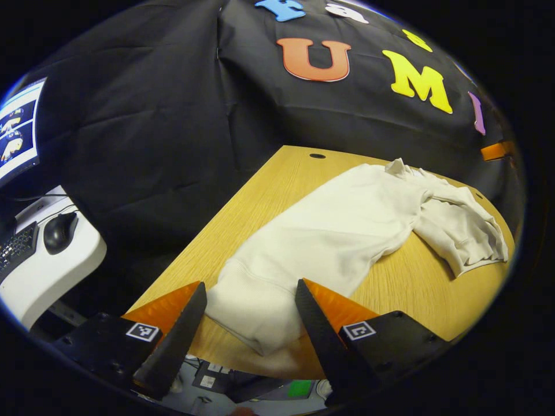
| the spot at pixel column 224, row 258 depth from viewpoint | 17.8 cm |
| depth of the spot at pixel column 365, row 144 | 64.4 cm |
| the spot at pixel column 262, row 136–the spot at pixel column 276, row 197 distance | 54.0 cm |
